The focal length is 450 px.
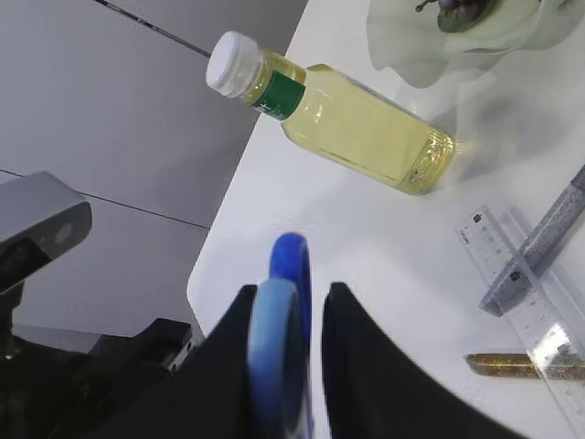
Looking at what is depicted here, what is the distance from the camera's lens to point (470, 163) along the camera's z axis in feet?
1.186

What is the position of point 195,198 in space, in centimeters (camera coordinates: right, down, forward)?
(-24.1, -0.8, 108.9)

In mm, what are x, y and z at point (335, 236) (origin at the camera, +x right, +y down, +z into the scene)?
(44, 36, 480)

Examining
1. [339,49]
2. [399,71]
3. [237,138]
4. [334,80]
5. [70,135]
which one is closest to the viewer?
[334,80]

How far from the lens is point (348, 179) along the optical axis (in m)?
0.489

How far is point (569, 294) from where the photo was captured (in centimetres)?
27.4

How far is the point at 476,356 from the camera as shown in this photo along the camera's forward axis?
0.983 ft

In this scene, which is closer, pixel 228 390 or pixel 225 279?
pixel 228 390

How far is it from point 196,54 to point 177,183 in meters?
0.300

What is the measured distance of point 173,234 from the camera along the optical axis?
112.1 centimetres

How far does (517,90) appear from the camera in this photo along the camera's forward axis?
346 mm

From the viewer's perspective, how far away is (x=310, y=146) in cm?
33.5

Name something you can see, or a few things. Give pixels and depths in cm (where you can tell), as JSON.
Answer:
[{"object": "grape", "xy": [457, 12]}, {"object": "blue handle", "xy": [284, 275]}, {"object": "pale plate", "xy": [411, 55], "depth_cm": 40.6}]

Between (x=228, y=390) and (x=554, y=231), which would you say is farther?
(x=554, y=231)

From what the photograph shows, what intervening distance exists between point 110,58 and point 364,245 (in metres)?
0.685

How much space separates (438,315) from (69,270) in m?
0.982

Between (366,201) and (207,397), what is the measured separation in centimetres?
39.6

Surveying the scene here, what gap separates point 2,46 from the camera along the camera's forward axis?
80.6cm
